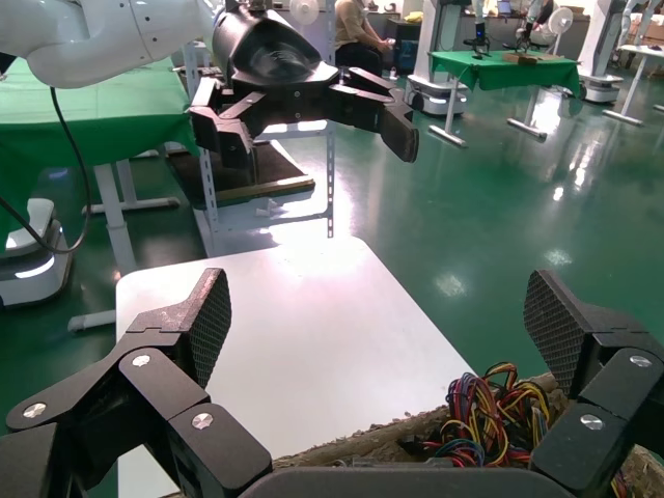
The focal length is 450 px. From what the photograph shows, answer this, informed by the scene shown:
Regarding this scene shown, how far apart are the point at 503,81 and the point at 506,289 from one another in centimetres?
223.4

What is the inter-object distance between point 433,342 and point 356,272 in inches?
10.35

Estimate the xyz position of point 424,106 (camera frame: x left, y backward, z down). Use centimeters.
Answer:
(-98.1, -474.5, -150.3)

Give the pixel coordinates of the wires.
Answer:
(491, 420)

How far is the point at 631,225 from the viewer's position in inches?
107.72

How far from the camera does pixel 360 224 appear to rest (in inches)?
106.05

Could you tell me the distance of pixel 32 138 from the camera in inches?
52.31

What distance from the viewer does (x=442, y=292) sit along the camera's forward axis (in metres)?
2.149

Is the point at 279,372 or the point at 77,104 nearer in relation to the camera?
the point at 279,372

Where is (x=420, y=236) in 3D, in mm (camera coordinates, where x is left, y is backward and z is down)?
(-512, -2591, -74)

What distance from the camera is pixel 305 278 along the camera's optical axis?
103.2 cm

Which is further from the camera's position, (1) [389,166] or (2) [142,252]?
(1) [389,166]

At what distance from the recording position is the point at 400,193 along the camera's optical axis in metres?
3.074

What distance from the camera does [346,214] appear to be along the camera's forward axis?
2.795 m

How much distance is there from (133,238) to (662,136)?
15.181ft

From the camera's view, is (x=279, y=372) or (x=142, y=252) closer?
(x=279, y=372)

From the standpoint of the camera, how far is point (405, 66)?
5.497 m

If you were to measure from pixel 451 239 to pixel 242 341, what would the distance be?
6.294 ft
